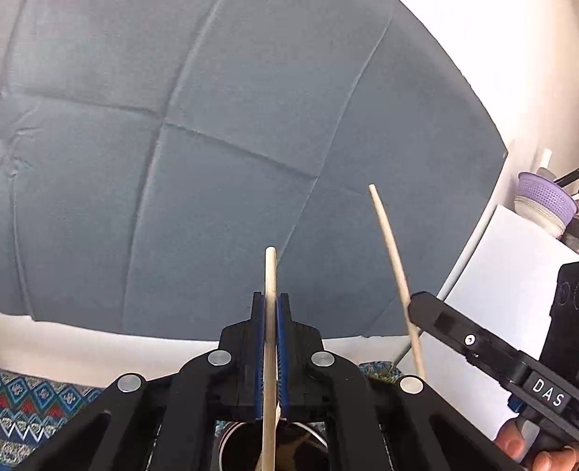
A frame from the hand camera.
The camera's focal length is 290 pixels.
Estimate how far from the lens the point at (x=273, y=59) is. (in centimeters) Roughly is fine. 27 centimetres
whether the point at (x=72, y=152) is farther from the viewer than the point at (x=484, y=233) no
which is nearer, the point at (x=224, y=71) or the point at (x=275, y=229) the point at (x=224, y=71)
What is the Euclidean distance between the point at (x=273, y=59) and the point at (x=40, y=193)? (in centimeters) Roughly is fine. 29 centimetres
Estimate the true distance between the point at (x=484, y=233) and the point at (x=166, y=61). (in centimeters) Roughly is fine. 89 centimetres
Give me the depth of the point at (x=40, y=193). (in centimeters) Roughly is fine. 22 centimetres
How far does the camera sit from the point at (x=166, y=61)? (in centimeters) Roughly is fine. 23 centimetres
